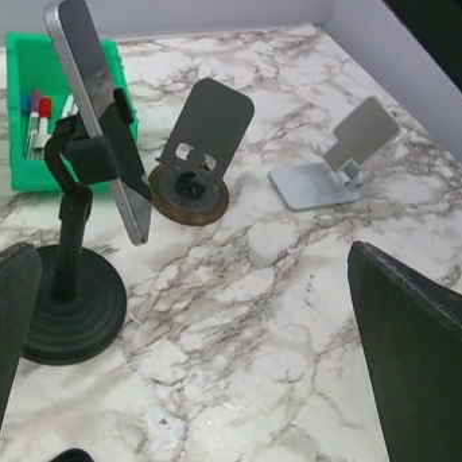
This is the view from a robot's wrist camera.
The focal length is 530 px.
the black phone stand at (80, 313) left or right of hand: left
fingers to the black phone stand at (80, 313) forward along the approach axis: 12cm
